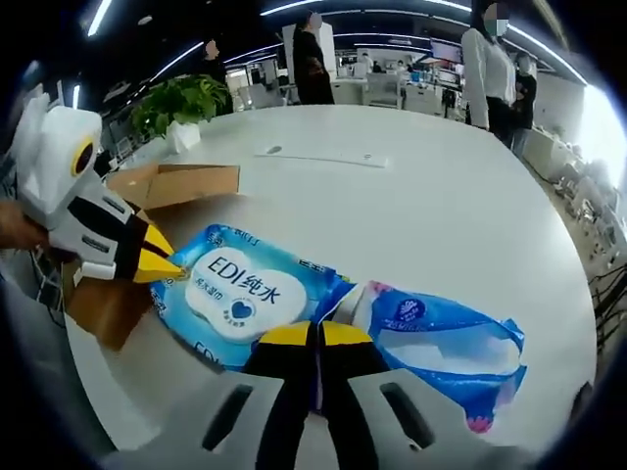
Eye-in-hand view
I'd like to know how much farther the potted plant at pixel (181, 103) is than the cardboard box at pixel (171, 183) from where the camera is.
=> 29.0 cm.
quick check: the wrapper at pixel (446, 343) or the spot at (445, 165) closer to cam?
=> The wrapper at pixel (446, 343).
Does the spot at (363, 190) sit beyond the 69 cm mark from the camera?
=> No.
Where along the depth axis is the spot at (457, 164), counting from the camera?
=> 33.4 cm.
The spot at (418, 358) vs the spot at (228, 168), which is nearer the lens?
=> The spot at (418, 358).
